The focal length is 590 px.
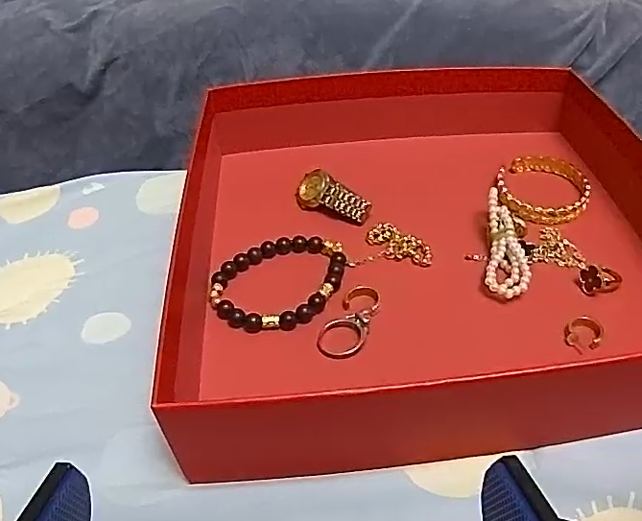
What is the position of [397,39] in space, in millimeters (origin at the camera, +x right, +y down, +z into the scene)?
(99, -282, 720)

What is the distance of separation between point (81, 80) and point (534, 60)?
60.0 cm

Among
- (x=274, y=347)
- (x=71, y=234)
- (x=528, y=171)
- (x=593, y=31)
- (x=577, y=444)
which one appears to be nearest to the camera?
(x=577, y=444)

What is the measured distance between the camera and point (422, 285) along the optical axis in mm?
282

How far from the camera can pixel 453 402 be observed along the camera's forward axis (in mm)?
183

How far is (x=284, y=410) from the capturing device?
0.178 meters

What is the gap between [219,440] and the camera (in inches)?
7.34

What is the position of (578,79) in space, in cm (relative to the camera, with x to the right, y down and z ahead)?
(16.6, -12.0, 34.8)

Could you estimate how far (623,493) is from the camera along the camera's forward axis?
192mm

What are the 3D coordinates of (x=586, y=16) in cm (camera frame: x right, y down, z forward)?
(36.6, -34.1, 71.4)

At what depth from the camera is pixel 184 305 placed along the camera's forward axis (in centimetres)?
23.5

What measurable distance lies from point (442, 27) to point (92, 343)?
2.048 ft

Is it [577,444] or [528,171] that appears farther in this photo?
[528,171]

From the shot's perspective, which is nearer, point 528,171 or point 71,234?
point 71,234

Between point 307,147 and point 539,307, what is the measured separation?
0.186m

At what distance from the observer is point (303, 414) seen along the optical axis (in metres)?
0.180

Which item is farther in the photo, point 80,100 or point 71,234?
point 80,100

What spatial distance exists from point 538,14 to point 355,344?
649 mm

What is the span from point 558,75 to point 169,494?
1.113ft

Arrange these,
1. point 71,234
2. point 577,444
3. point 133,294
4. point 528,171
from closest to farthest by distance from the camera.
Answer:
1. point 577,444
2. point 133,294
3. point 71,234
4. point 528,171

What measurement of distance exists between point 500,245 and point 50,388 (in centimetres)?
22.1

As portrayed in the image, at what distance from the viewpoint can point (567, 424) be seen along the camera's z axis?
0.651 ft

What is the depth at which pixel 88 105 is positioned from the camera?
2.450 ft
